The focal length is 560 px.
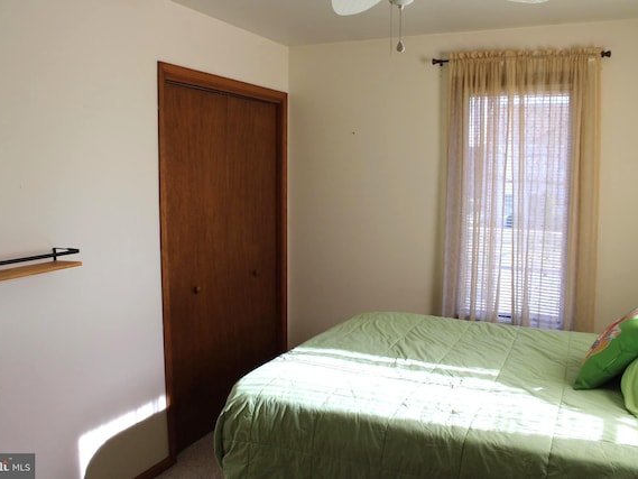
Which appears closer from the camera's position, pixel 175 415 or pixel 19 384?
pixel 19 384

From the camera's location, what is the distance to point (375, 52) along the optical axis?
12.2 feet

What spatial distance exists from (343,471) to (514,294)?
1917mm

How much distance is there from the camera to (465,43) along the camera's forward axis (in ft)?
11.5

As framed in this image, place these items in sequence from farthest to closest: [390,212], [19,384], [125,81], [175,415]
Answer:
1. [390,212]
2. [175,415]
3. [125,81]
4. [19,384]

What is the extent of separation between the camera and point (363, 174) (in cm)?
385

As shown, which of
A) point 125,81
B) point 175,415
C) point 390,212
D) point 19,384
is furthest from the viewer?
point 390,212

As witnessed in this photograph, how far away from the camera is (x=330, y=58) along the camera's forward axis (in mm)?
3858

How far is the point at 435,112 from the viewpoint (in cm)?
362

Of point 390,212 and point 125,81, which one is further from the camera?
point 390,212

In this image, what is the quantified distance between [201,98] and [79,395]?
1718 millimetres

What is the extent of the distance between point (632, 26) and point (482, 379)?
2.27 m

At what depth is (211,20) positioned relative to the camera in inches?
125

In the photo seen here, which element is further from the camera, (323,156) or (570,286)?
(323,156)

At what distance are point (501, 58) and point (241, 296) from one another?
2.21 metres

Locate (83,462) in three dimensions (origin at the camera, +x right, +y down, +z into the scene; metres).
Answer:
(-1.05, 0.99, 2.48)

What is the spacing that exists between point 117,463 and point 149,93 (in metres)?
1.81

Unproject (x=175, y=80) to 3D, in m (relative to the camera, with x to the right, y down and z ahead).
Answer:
(-0.77, -0.85, 2.98)

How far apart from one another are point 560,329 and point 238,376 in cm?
206

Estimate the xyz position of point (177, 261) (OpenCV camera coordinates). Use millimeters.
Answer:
(-786, 125, 3102)

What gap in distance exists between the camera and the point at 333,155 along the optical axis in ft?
12.9

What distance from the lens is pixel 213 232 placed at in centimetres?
338

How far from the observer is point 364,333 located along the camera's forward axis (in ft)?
9.54
